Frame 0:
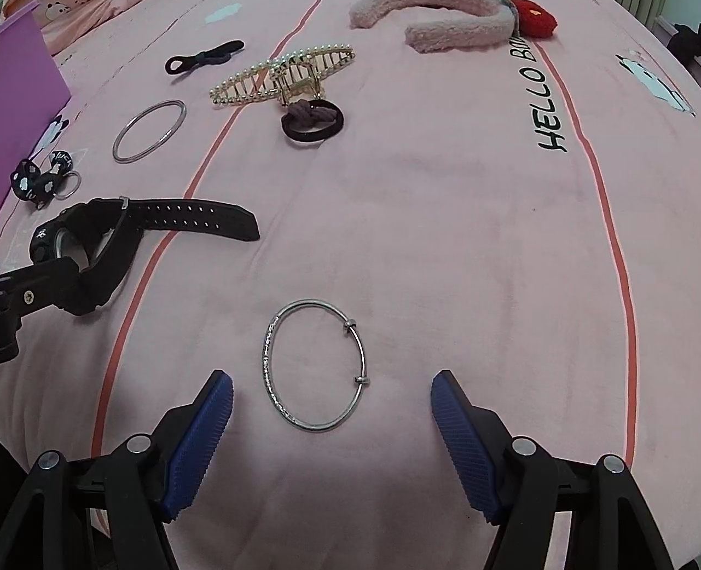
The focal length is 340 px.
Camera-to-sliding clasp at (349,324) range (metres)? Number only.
0.136
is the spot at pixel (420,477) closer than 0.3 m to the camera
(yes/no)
Yes.
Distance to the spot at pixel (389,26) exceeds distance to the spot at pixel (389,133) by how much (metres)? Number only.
0.069
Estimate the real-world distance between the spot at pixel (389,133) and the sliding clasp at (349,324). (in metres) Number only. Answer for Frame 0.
0.119
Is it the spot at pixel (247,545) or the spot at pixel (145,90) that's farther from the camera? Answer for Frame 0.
spot at pixel (145,90)
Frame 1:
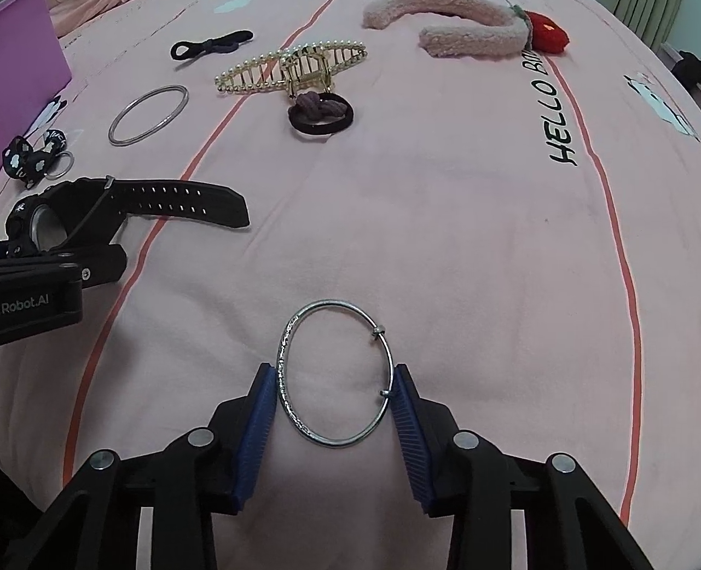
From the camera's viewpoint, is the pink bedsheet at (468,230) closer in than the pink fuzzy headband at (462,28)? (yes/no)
Yes.
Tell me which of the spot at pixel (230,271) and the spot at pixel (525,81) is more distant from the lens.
spot at pixel (525,81)
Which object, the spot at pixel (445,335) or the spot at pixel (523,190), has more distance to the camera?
spot at pixel (523,190)
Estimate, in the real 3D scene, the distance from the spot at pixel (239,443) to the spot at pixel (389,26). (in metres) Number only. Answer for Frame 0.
0.352
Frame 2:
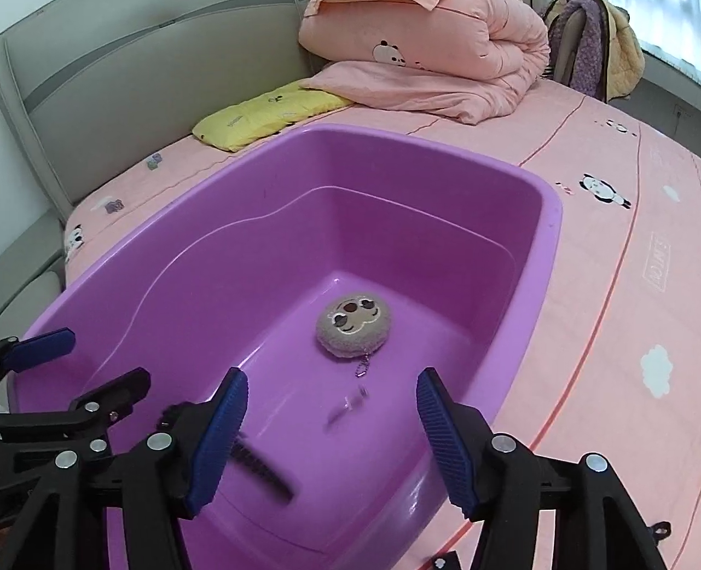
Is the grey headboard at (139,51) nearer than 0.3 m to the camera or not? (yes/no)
No.
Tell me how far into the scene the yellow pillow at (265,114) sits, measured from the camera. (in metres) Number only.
0.787
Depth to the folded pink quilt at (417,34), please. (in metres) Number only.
0.649
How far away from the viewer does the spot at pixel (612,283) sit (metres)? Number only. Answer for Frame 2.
0.372
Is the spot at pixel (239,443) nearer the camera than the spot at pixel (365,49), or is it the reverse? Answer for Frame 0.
spot at pixel (239,443)
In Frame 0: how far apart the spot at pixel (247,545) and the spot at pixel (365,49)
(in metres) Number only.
0.337
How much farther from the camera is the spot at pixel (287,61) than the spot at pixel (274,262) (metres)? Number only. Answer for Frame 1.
0.040
